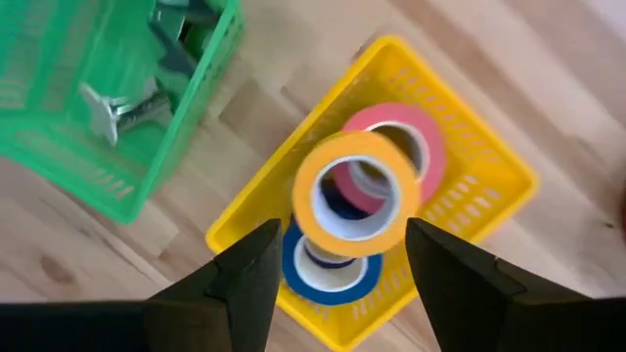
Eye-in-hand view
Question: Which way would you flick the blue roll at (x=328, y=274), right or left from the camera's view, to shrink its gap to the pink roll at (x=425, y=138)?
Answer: Right

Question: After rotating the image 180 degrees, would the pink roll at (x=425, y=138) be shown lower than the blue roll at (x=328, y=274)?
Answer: Yes

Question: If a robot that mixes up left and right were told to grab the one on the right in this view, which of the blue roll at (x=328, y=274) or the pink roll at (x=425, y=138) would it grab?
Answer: The blue roll

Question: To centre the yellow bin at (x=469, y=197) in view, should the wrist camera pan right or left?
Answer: Right

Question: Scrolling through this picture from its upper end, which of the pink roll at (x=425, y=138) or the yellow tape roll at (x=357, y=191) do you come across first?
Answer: The pink roll

